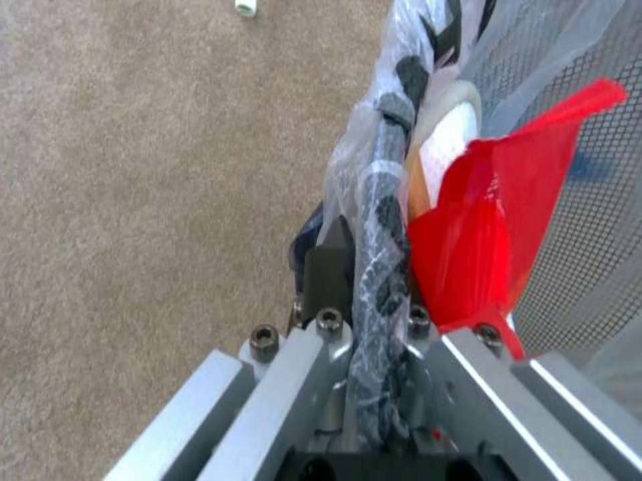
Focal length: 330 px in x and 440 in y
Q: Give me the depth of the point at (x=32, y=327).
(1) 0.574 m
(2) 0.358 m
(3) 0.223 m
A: 2
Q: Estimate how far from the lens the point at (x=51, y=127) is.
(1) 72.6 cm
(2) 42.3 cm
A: 2
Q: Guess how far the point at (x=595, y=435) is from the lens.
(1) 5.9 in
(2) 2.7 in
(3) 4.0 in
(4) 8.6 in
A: 2
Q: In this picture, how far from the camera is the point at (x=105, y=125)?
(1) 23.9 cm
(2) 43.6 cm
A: 2
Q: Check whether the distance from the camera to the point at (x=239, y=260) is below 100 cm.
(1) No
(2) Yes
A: 2
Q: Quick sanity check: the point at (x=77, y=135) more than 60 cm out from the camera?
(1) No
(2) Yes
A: 1
